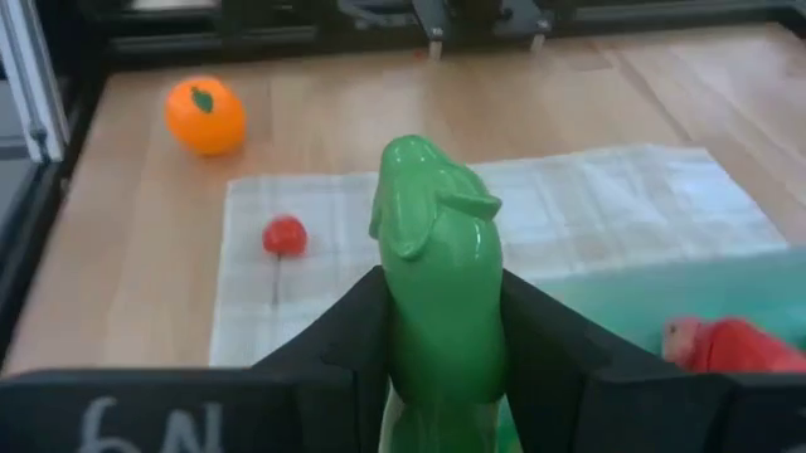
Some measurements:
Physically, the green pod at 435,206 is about 6 centimetres in length.
